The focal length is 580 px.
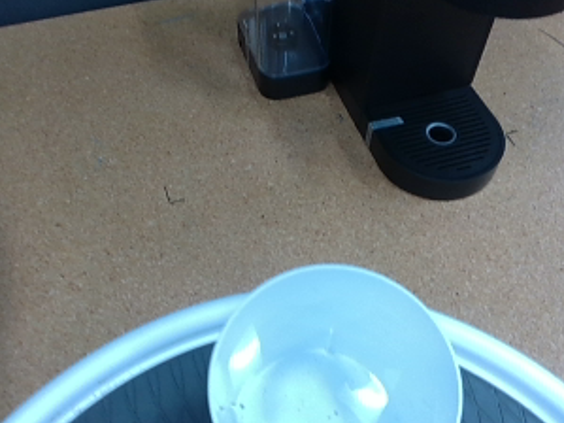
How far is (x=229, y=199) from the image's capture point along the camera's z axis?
52.8 centimetres

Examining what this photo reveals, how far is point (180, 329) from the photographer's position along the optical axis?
9.89 inches

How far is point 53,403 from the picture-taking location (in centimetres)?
23.3

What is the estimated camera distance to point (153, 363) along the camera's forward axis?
0.814ft

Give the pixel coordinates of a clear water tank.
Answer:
(289, 38)

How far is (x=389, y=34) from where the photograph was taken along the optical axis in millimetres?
493

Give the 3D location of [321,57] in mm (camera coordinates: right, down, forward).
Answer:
(40, -157, 589)

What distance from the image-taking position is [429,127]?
0.546 metres

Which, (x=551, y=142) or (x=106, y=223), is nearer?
(x=106, y=223)

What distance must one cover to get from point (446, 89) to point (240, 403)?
434 mm

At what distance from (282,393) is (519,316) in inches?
11.83

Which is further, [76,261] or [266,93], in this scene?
[266,93]

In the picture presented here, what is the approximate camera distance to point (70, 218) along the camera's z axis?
0.513 m

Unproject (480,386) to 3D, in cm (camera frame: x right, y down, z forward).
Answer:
(8.5, 7.4, 24.7)

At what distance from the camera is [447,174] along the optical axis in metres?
0.511

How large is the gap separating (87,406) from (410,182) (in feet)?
1.184

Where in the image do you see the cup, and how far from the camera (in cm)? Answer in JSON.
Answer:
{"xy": [334, 369], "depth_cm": 23.6}

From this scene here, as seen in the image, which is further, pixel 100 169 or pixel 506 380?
pixel 100 169

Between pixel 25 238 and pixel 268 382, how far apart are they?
0.344m
